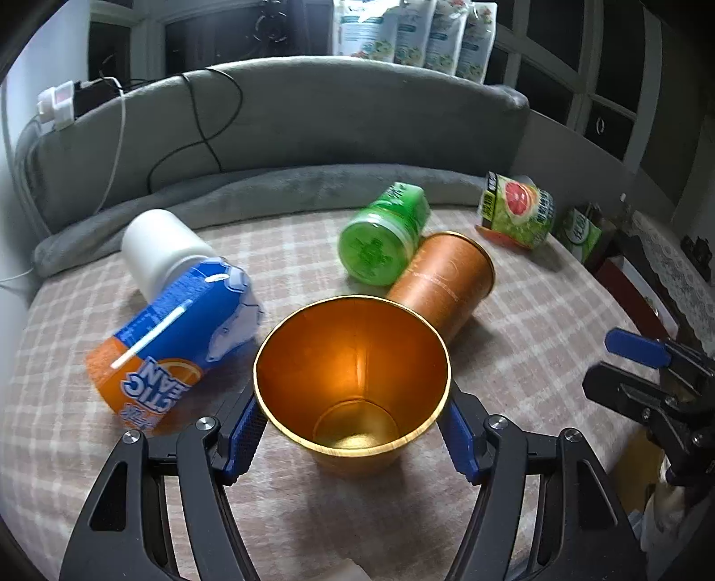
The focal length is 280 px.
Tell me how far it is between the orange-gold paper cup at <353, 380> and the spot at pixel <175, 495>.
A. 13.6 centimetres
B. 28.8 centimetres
A.
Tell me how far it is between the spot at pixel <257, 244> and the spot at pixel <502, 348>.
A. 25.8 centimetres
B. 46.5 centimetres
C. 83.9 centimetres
A.
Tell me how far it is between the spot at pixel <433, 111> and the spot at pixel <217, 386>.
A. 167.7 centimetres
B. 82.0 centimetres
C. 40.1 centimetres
C.
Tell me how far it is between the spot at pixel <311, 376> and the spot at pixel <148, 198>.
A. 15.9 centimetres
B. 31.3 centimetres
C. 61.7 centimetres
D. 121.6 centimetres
B.
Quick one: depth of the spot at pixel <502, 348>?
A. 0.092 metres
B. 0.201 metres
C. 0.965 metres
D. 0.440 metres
B.
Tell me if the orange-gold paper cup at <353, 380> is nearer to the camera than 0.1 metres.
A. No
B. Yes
A.
